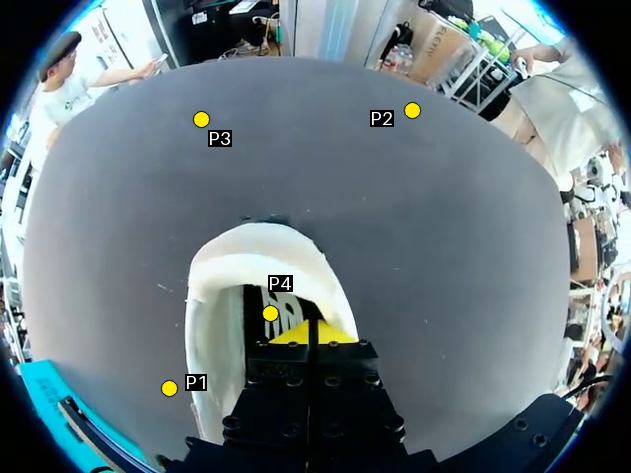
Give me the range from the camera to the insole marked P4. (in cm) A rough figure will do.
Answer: I'd say 12 cm.
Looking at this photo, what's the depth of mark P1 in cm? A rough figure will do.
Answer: 14 cm from the camera.
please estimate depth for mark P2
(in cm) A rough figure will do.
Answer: 23 cm from the camera.
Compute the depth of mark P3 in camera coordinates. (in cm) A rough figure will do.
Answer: Roughly 20 cm.
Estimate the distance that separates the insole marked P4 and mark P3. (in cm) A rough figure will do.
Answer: I get 23 cm.
